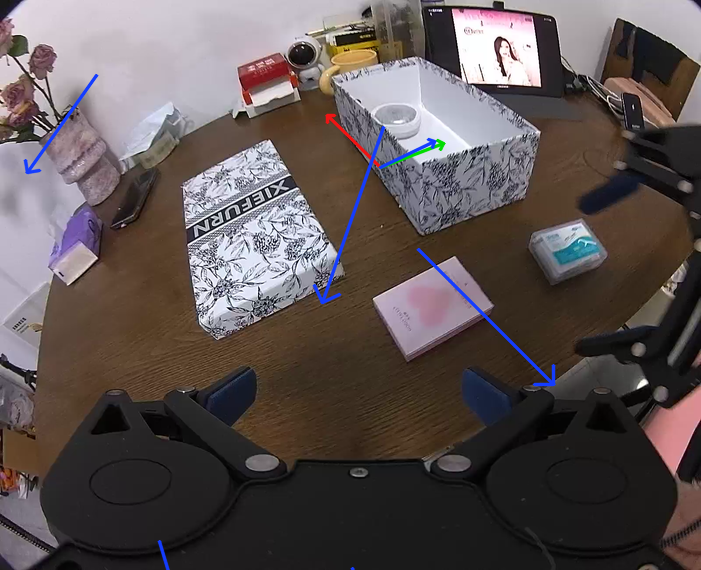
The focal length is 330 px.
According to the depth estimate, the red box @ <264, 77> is 21.4 inches from the camera.
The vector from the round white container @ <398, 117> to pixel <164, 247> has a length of 15.8 inches.
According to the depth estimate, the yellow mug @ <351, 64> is 20.2 inches from the camera.
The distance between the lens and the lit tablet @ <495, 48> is 18.1 inches.
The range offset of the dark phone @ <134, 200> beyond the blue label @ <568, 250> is 8.5 inches.
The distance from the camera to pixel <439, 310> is 11.3 inches.
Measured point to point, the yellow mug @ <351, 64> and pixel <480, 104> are 11.9 inches apart.
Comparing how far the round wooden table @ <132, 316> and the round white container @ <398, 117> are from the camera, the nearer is the round wooden table.
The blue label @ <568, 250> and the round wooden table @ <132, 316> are 21.2 inches apart.
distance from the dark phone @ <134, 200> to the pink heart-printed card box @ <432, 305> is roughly 22.6 inches
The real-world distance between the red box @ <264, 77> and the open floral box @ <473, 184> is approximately 19.9 inches.
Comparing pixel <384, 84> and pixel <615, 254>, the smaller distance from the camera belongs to pixel <615, 254>.
